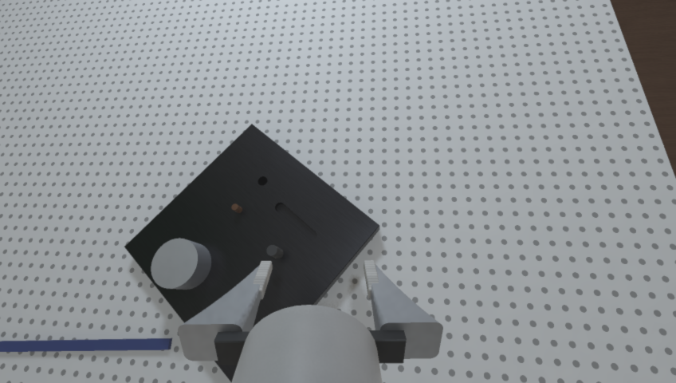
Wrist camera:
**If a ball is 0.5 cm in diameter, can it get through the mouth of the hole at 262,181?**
Yes.

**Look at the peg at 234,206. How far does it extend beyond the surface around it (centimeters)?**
1.0 cm.

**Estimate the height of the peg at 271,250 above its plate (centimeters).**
1.8 cm.

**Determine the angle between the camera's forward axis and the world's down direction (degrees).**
22°.

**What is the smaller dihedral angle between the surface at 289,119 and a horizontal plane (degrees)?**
0°.

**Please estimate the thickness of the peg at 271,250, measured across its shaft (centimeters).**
0.9 cm.

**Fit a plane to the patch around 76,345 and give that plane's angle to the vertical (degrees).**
90°.

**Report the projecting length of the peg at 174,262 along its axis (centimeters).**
2.3 cm.

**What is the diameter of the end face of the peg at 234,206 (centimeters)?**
0.6 cm.

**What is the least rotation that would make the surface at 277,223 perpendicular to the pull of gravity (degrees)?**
0°.

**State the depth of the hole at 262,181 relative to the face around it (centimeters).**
1.5 cm.

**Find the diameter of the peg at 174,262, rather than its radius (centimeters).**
4.3 cm.

